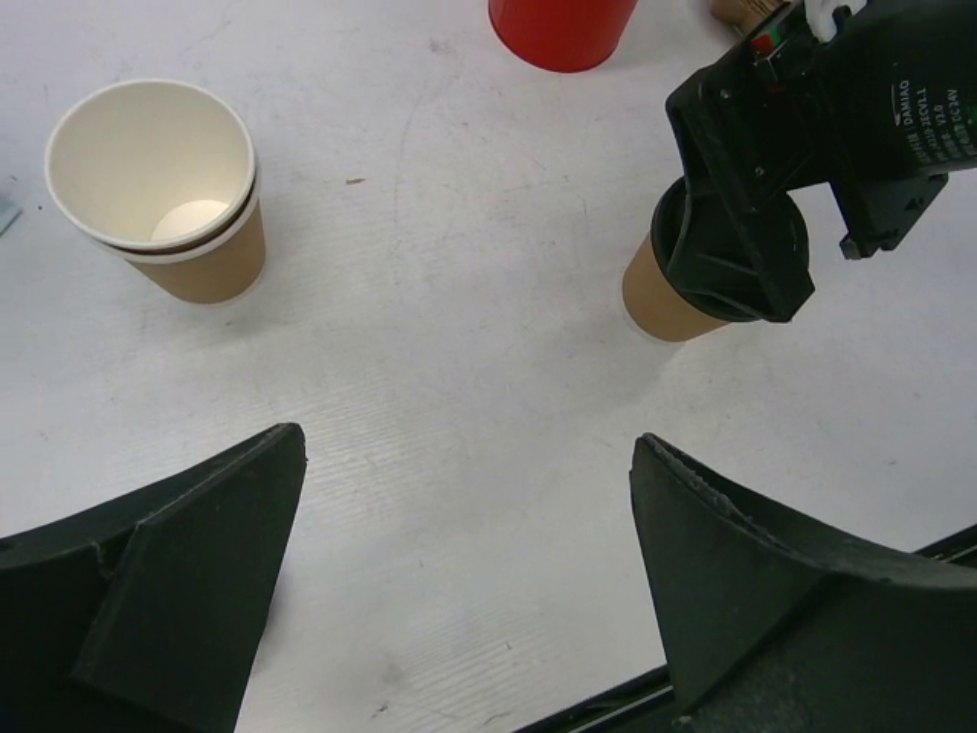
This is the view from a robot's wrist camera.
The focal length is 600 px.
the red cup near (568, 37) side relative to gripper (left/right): Right.
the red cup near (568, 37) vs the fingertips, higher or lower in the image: Higher.
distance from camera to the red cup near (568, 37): 41.9 cm.
